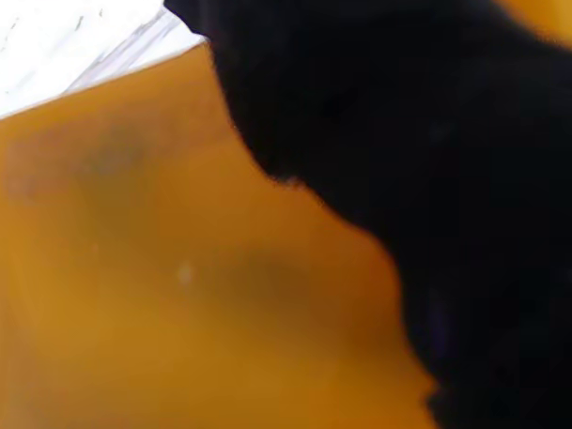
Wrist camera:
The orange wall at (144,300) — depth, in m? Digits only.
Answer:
0.083
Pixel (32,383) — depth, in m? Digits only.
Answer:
0.085
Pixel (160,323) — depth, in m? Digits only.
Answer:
0.083
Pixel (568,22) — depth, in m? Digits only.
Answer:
0.080
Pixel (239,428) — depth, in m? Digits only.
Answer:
0.080
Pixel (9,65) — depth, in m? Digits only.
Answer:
0.362
